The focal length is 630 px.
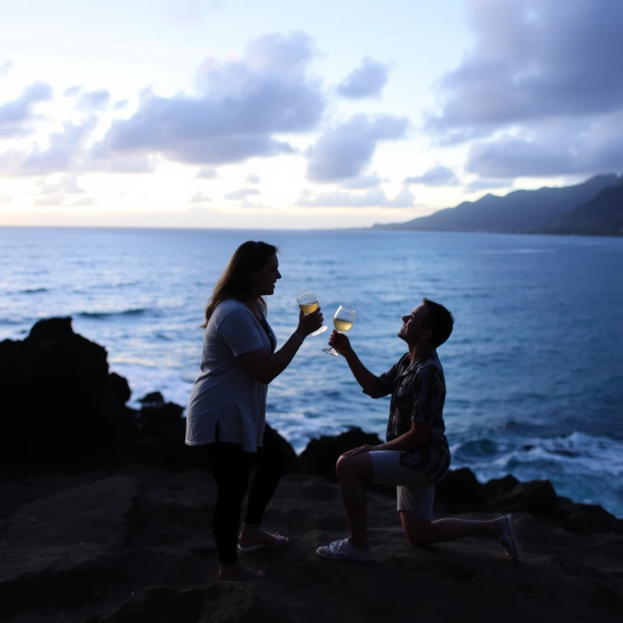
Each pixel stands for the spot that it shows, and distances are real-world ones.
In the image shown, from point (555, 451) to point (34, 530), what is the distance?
10.7m

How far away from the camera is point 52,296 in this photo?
41750 millimetres

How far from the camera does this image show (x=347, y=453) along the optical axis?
437 centimetres

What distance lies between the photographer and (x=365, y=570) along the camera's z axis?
13.5 ft

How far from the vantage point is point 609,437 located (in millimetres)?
13891

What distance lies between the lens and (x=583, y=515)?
7.26m

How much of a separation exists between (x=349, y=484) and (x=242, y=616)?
4.09ft

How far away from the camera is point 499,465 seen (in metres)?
12.1

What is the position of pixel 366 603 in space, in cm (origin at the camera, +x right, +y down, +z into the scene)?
(32, 172, 370)

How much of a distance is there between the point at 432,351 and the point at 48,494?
4491 millimetres

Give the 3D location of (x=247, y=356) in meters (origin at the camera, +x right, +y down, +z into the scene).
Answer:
(-0.39, 0.28, 3.85)

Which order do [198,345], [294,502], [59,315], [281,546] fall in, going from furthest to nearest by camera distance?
[59,315]
[198,345]
[294,502]
[281,546]

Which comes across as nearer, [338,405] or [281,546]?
[281,546]

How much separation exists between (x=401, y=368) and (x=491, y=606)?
161 centimetres

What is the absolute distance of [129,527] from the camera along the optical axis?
5273mm

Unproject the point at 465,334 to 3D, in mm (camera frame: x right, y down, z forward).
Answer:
(7229, 1098, 29375)

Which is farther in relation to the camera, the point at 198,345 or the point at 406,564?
the point at 198,345

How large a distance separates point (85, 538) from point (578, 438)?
38.3 ft

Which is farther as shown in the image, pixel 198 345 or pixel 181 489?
pixel 198 345

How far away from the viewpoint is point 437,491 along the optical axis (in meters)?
8.01

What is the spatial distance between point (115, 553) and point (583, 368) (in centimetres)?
2036

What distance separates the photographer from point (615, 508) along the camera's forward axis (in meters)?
10.0

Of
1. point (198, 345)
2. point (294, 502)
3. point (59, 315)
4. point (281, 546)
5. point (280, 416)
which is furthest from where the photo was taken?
point (59, 315)
